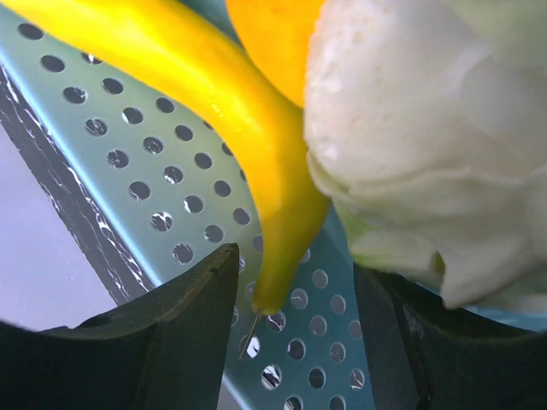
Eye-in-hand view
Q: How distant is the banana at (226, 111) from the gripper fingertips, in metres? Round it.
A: Around 0.06 metres
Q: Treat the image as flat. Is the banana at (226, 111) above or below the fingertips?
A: Above
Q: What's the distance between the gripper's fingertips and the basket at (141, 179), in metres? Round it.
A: Around 0.06 metres
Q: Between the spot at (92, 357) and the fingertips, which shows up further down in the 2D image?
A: The spot at (92, 357)
